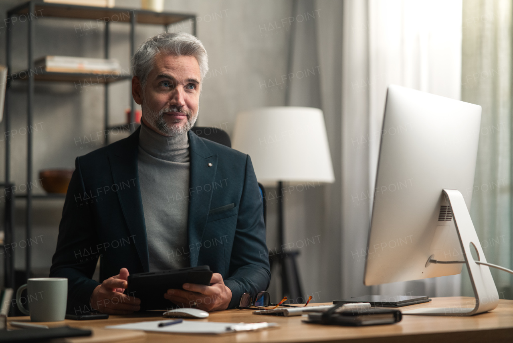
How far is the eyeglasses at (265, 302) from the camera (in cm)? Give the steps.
Edge pixels: (240, 300), (311, 298)
True span ≈ 18.9 cm
Apparent span = √((311 − 240)² + (300 − 298)²) = 71 px
Focal length ≈ 520 px
Depth = focal length × true span ÷ apparent span = 520 × 18.9 ÷ 71 = 138.4 cm
